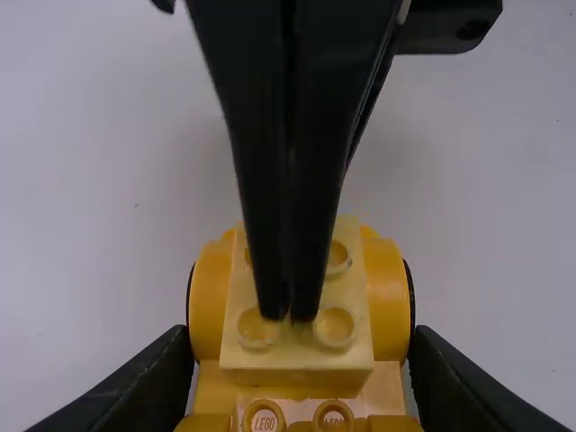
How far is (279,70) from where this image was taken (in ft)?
0.164

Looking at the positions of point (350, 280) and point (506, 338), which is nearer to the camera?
point (350, 280)

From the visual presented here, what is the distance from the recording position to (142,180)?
152 mm

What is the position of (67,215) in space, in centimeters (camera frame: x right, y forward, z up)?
(-9.3, 14.3, 0.2)

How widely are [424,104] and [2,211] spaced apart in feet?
0.650

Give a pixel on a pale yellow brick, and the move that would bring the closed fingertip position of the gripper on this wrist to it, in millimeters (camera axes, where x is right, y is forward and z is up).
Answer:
(298, 359), offset (0, -24, 6)

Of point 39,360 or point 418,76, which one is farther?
point 418,76

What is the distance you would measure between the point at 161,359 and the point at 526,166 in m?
0.160

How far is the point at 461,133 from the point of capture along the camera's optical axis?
165 millimetres

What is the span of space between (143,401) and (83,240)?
0.092 m

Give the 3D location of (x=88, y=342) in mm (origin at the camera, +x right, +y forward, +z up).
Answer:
(-67, 113, -40)

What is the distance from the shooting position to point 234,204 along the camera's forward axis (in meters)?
0.143

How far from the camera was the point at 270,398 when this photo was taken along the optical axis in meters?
0.079

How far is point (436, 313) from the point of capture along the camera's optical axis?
0.380 feet

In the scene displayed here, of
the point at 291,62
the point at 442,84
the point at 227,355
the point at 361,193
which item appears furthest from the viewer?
the point at 442,84

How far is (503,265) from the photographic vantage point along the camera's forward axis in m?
0.125

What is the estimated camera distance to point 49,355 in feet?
0.363

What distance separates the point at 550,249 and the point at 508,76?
0.110m
